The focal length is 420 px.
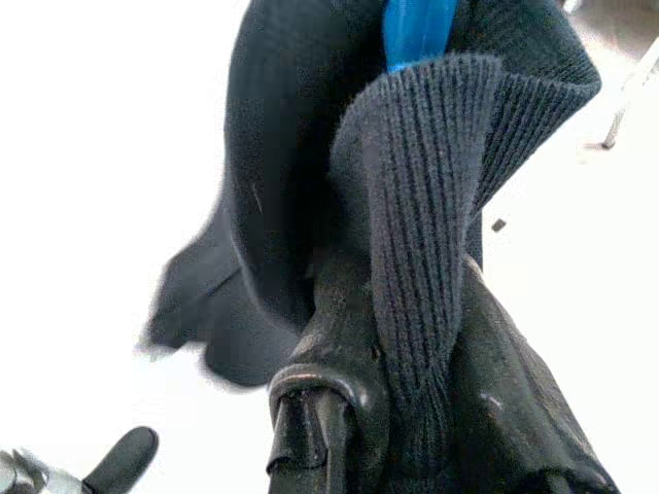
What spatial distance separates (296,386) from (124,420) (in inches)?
31.68

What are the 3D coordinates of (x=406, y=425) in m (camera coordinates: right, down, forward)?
(0.011, 0.026, 0.058)

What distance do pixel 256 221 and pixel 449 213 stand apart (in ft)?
0.151

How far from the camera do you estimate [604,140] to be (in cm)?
112.4

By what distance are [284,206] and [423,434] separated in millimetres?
52

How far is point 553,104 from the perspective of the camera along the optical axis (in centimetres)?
6.4

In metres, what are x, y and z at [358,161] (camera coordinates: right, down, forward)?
(0.005, -0.013, 0.066)

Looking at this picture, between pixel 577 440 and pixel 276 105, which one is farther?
pixel 276 105

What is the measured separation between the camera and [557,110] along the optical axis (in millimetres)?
64

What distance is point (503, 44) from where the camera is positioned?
0.234 ft

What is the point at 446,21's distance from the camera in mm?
68

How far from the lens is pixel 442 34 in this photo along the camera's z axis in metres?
0.068

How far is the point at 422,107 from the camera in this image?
0.181 feet

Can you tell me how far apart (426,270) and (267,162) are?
4.0 cm

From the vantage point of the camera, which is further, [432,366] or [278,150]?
[278,150]

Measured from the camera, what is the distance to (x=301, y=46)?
0.072 meters

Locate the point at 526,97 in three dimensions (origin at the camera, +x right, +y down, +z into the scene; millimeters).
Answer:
(30, -21, 62)

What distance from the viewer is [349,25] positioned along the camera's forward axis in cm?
7.2

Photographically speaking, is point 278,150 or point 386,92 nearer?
point 386,92

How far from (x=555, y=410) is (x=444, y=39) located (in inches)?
2.28
